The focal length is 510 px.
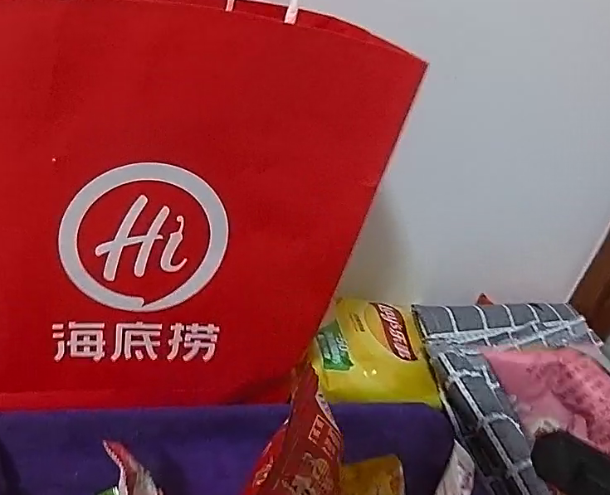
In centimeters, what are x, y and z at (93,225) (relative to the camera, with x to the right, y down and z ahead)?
(-9.8, -1.5, 22.7)

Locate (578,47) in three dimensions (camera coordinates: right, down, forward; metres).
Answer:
(0.260, -0.215, 0.425)

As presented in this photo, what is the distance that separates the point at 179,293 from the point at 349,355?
0.167 metres

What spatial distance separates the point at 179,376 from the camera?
293mm

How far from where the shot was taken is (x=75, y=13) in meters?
0.173

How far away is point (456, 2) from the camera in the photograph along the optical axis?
365 millimetres

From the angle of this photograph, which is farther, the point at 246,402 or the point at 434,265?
the point at 434,265

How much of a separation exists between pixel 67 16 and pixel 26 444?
24.0cm

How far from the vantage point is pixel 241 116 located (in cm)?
22.3

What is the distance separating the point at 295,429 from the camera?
0.115 m

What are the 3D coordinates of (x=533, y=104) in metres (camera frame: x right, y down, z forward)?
(0.214, -0.149, 0.446)

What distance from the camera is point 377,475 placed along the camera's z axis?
0.906 feet

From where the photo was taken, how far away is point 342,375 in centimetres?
36.9

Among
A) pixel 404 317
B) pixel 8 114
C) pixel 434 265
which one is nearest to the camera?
pixel 8 114

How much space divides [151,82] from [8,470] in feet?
0.761

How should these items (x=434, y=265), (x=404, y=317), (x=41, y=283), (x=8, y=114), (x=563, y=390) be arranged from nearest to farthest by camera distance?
1. (x=563, y=390)
2. (x=8, y=114)
3. (x=41, y=283)
4. (x=404, y=317)
5. (x=434, y=265)

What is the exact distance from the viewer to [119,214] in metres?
0.229

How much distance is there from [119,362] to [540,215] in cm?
46.0

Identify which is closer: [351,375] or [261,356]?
[261,356]

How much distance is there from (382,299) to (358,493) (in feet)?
0.812

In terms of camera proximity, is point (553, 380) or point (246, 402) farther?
point (246, 402)

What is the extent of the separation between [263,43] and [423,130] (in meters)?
0.243

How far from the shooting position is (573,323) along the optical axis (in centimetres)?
48.4
